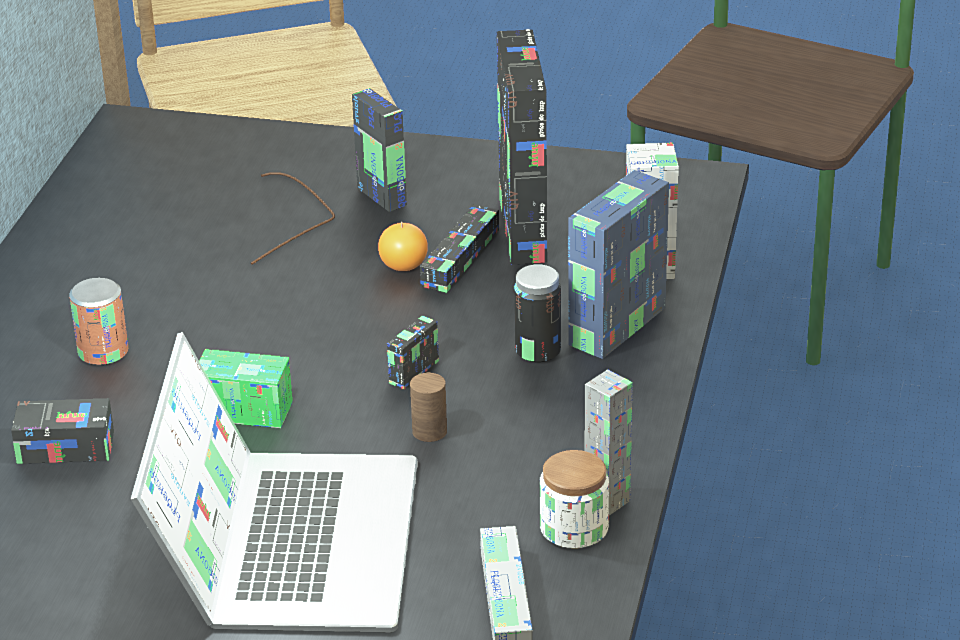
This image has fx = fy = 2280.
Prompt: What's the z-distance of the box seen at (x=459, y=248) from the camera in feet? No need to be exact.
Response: The z-distance from the camera to the box seen at (x=459, y=248) is 11 feet.

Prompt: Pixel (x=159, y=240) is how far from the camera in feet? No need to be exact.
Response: In this image, the depth of pixel (x=159, y=240) is roughly 12 feet.

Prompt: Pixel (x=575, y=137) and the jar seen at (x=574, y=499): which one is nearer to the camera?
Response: Of pixel (x=575, y=137) and the jar seen at (x=574, y=499), the lower depth value goes to the jar seen at (x=574, y=499).

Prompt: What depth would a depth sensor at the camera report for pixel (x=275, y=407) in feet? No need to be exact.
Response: The range from the camera to pixel (x=275, y=407) is 10 feet.

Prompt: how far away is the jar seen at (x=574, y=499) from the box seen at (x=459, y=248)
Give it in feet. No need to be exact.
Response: Between the box seen at (x=459, y=248) and the jar seen at (x=574, y=499), the distance is 2 feet.

